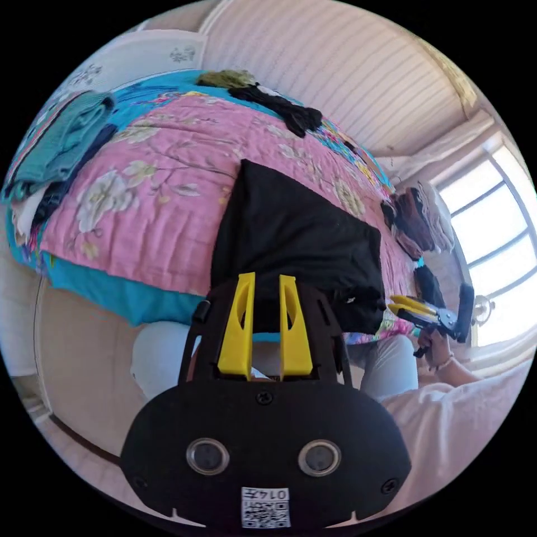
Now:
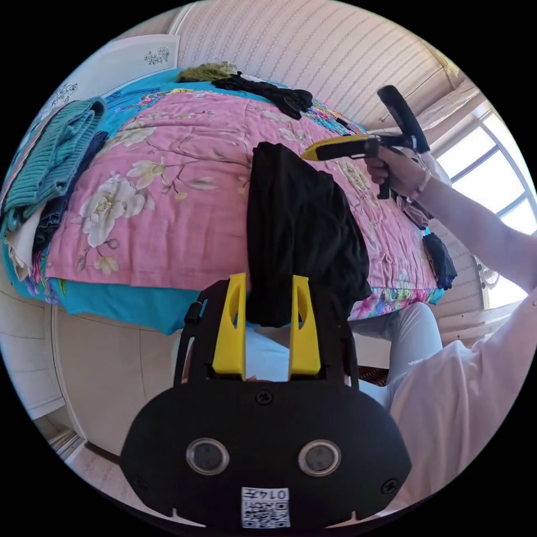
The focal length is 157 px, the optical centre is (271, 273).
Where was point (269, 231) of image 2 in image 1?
[237, 243]
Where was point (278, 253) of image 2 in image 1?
[242, 266]
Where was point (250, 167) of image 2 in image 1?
[235, 179]
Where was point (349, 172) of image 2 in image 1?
[345, 195]
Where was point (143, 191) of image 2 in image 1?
[132, 190]
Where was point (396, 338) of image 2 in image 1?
[370, 368]
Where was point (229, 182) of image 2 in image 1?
[212, 191]
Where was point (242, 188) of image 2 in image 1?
[223, 198]
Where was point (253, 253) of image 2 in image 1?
[217, 262]
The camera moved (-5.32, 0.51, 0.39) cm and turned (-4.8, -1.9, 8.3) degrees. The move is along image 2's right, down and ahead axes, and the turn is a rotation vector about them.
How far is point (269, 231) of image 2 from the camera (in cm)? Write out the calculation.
In image 1: (237, 243)
Lens distortion: small
Corrected for the turn = (237, 243) rotated by (4.8, 1.9, -8.3) degrees = (237, 234)
Shift in x = 237 - 269 = -32 px
Pixels from centre = 237 - 271 = -34 px
Depth = (focal length × move right - pixels from centre × move ahead) / shift = (157 × (-5.32) - (-34) × 0.39) / (-32) = (-835.24 - (-13.26)) / (-32) = -821.98 / (-32) = 25.7 cm
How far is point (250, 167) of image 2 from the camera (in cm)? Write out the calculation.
In image 1: (235, 179)
Lens distortion: too large to triangulate
Estimated depth ≈ 29.1 cm
